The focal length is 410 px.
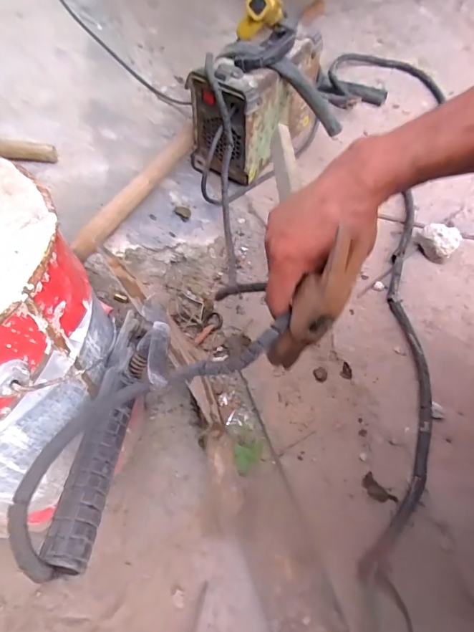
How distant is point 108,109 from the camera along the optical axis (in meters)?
0.954

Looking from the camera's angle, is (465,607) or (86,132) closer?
(465,607)

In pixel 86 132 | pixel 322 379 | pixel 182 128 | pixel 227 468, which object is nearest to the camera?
pixel 227 468

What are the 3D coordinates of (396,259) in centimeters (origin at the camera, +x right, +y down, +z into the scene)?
(27.6, -9.7, 71.9)

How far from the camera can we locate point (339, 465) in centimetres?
57.0

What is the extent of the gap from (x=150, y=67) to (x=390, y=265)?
897 mm

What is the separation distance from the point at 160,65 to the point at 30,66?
0.358 m

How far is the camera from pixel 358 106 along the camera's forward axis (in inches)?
38.62

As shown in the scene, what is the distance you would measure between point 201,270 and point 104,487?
1.582 feet

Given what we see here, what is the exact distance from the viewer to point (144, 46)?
1.211 metres

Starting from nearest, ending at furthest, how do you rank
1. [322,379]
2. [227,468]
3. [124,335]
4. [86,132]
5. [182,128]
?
[124,335]
[227,468]
[322,379]
[86,132]
[182,128]

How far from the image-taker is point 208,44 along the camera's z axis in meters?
1.234

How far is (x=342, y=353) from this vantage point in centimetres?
65.2

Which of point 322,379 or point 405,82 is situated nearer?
point 322,379

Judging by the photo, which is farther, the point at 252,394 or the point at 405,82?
the point at 405,82

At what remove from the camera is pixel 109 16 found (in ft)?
4.218

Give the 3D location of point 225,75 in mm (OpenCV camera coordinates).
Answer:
(-20, -412, 711)

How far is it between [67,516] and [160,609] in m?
0.252

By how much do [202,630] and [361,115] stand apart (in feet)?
3.378

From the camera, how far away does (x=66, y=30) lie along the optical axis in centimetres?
115.6

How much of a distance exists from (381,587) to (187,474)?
269 millimetres

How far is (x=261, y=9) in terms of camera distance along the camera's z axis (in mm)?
774

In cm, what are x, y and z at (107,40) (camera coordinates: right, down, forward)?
(-37.1, -79.0, 119.1)
